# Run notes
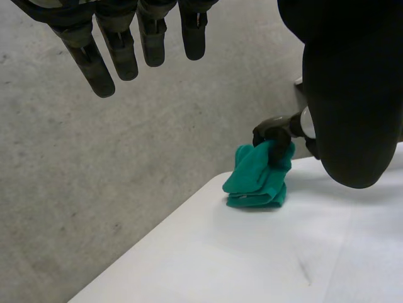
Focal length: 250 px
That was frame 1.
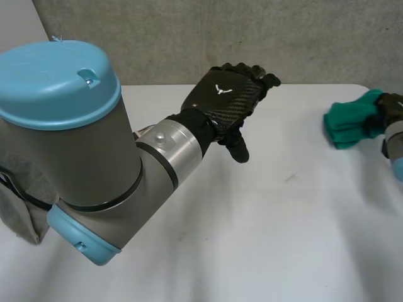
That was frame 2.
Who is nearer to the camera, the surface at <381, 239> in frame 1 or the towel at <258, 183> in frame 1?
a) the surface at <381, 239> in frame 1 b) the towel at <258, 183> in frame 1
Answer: a
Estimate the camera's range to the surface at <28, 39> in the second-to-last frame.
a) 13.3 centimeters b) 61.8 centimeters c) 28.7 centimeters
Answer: b
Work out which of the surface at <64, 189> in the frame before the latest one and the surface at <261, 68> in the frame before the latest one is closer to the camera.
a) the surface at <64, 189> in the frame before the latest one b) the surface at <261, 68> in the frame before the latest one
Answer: a
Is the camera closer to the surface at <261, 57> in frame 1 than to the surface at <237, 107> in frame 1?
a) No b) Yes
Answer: a
